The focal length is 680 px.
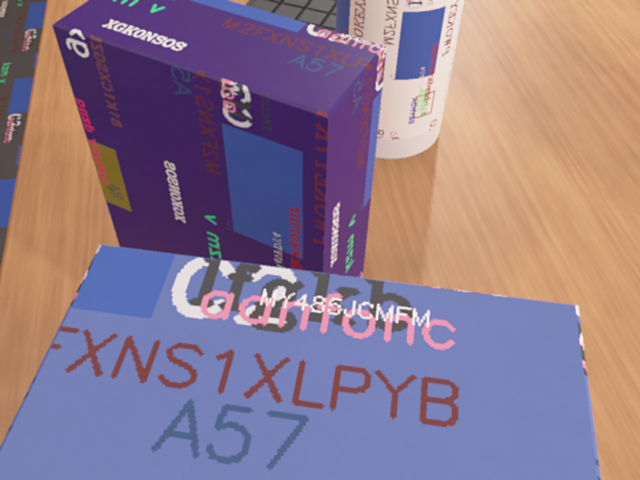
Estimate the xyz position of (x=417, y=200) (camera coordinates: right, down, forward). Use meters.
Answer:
(0.055, -0.022, 0.385)

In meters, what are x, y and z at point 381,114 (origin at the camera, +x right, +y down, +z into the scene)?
(0.035, -0.071, 0.384)

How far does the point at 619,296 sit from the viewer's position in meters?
0.34

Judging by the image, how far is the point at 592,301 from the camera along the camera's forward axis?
33.9 cm

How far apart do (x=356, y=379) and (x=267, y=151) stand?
0.335 feet

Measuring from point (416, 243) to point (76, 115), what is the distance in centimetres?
23.2

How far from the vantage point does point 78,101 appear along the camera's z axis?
226 mm

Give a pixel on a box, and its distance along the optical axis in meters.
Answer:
[228, 129], 0.200 meters

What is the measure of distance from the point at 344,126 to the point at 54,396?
11.3 cm

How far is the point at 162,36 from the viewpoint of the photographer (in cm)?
20.1

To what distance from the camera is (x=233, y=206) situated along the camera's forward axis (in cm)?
22.4

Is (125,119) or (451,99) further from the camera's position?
(451,99)

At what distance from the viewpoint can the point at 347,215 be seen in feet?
0.75

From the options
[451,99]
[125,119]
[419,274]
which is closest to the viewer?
[125,119]

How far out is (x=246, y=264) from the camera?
0.13 m

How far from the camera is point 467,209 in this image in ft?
1.25

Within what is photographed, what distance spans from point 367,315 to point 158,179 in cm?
13.6

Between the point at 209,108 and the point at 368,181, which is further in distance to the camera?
the point at 368,181
